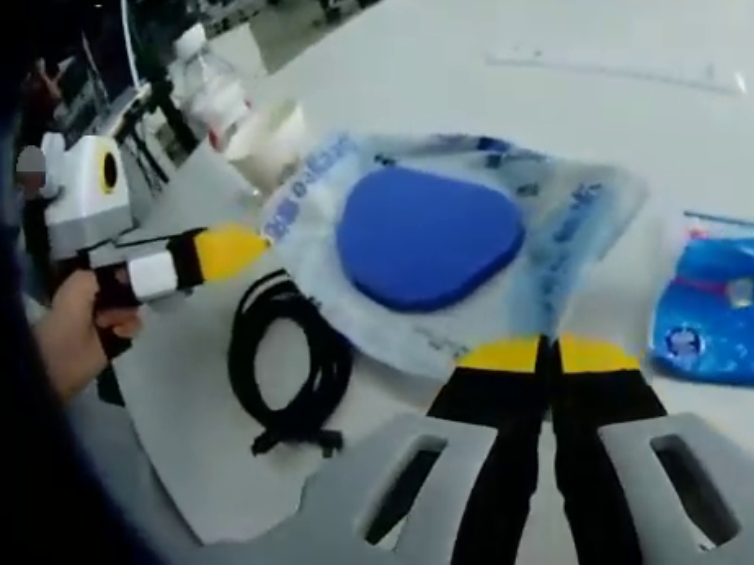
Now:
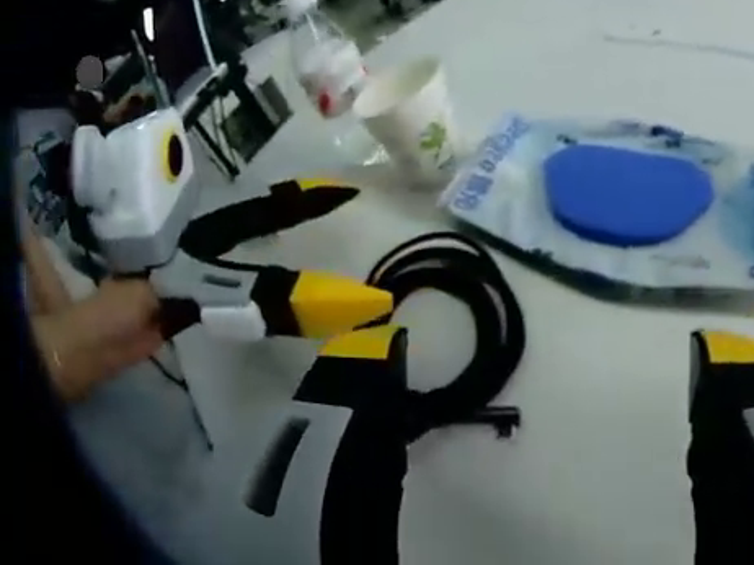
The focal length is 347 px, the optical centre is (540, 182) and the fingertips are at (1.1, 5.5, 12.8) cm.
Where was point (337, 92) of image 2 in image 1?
[220, 129]
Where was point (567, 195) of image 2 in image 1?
[353, 234]
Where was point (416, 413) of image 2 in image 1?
[268, 427]
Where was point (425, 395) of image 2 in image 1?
[273, 412]
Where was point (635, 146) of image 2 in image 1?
[450, 167]
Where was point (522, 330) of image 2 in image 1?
[349, 362]
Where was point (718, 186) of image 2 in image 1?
[528, 226]
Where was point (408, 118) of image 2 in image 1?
[266, 161]
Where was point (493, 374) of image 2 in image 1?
[324, 401]
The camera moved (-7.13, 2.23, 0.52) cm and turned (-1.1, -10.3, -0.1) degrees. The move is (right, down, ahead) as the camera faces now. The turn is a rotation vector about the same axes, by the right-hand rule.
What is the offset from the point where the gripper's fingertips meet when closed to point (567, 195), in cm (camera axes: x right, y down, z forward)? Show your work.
Match in image 1: (353, 234)
Lens distortion: too large to triangulate
Depth by eye ≈ 20.9 cm
Right of the camera = (x − centre x) × depth ÷ focal length = (567 − 540) × 20.9 ÷ 347 = 1.6 cm
Down from the camera = (y − centre y) × depth ÷ focal length = (195 − 182) × 20.9 ÷ 347 = 0.8 cm
Offset = (right, down, depth) − fingertips = (1.6, 0.8, 20.9) − (1.1, 5.5, 12.8) = (0.5, -4.7, 8.1) cm
Between the fingers? no
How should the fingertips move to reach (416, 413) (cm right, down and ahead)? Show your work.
Match in image 1: (268, 427)
Lens distortion: too large to triangulate
Depth by eye ≈ 13.3 cm
Right of the camera ≈ -6.0 cm
Down from the camera ≈ 11.3 cm
Offset = (right, down, depth) − fingertips = (-6.0, 11.3, 13.3) − (1.1, 5.5, 12.8) = (-7.1, 5.8, 0.5) cm
Between the fingers? no
